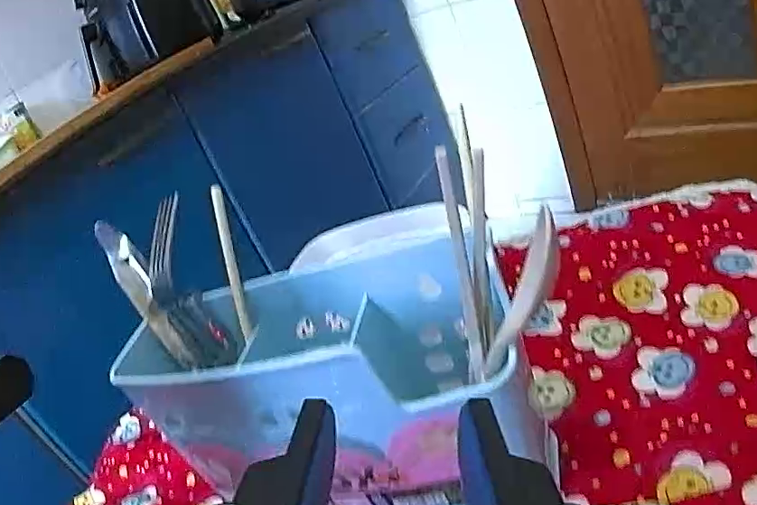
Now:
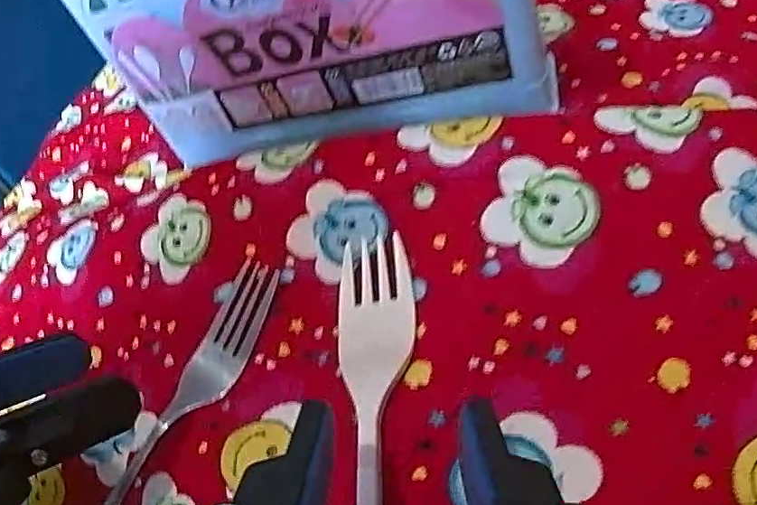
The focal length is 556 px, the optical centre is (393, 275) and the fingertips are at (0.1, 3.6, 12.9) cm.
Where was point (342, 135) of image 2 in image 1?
out of view
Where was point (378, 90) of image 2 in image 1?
out of view
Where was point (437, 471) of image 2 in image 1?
out of view
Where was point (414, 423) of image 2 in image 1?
out of view
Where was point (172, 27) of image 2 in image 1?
[240, 452]
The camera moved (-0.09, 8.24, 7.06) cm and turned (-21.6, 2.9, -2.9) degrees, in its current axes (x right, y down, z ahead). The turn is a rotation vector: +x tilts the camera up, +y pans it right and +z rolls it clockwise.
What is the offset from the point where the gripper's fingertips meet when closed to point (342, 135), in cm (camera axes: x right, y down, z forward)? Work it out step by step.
In image 1: out of view, so can't triangulate
Depth by eye ≈ 22.6 cm
Right of the camera = (x − centre x) × depth ÷ focal length = (342 − 393) × 22.6 ÷ 556 = -2.1 cm
Down from the camera = (y − centre y) × depth ÷ focal length = (135 − 275) × 22.6 ÷ 556 = -5.7 cm
Offset = (right, down, depth) − fingertips = (-2.1, -5.7, 22.6) − (0.1, 3.6, 12.9) = (-2.2, -9.3, 9.7) cm
Is that point where the fingertips would close? no
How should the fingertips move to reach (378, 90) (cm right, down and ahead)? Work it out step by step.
In image 1: out of view, so can't triangulate
Depth by eye ≈ 20.6 cm
Right of the camera ≈ -0.5 cm
Down from the camera ≈ -7.1 cm
Offset = (right, down, depth) − fingertips = (-0.5, -7.1, 20.6) − (0.1, 3.6, 12.9) = (-0.6, -10.7, 7.7) cm
Is that point where the fingertips would close? no
